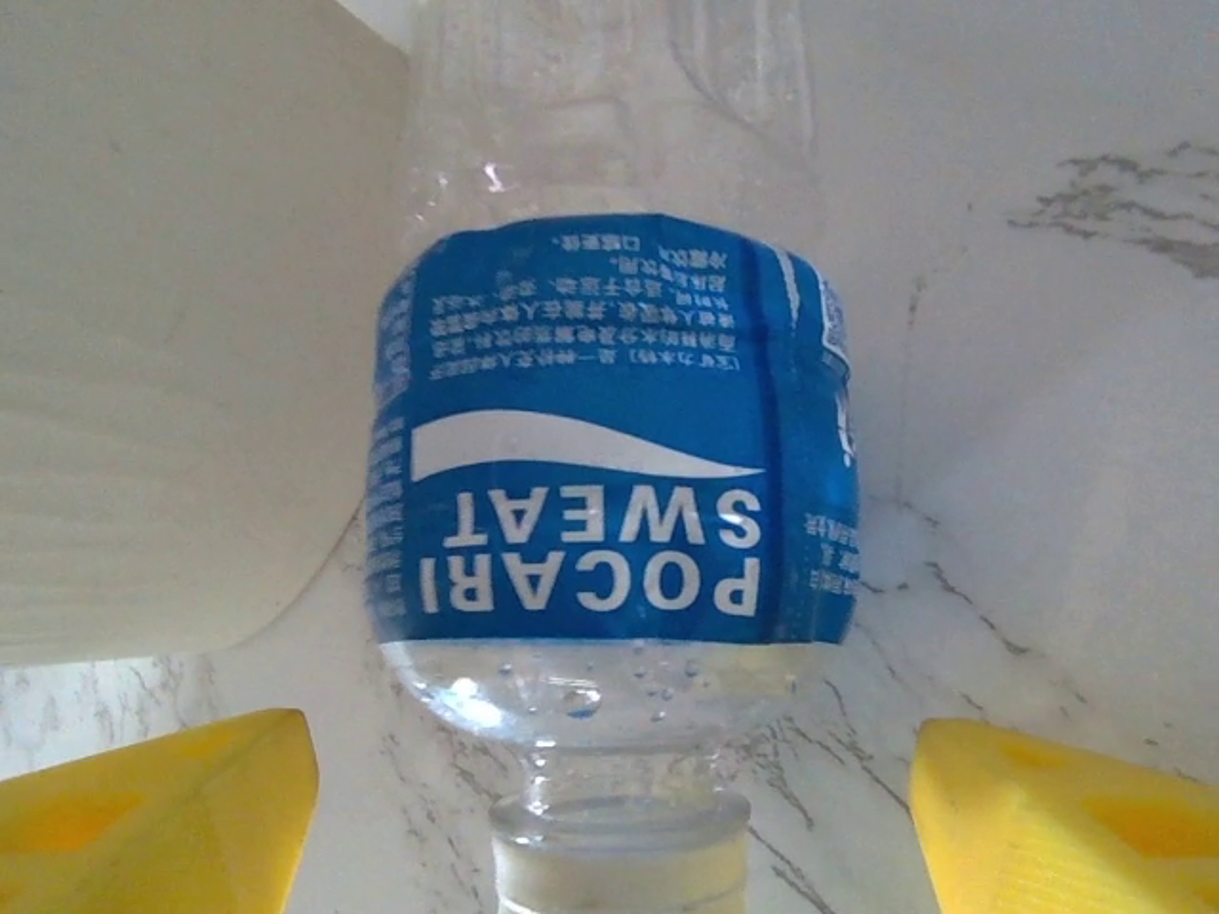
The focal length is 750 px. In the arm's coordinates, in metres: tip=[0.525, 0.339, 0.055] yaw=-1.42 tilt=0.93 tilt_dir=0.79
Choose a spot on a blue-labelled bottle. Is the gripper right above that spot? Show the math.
Blue-labelled bottle: pixel (610, 496)
Where the gripper would land: (613, 752)
Offset right in the picture ≈ 0.018 m
Offset up in the picture ≈ 0.026 m
Picture right, in the arm's axes = (cos(yaw), sin(yaw)) = (cos(-1.42), sin(-1.42)) = (0.150, -0.989)
Picture up, in the arm's axes = (-sin(yaw), cos(yaw)) = (0.989, 0.150)
Move = offset right × picture right + offset up × picture up = 0.018 × (0.150, -0.989) + 0.026 × (0.989, 0.150) = (0.028, -0.014) m
Target = tip + move = (0.525, 0.339) + (0.028, -0.014) = (0.553, 0.325) m
Length of the move = √(0.028² + (-0.014)²) = 0.031 m
Lined up (within 0.02 m)? 0.031 ≥ 0.02, so no
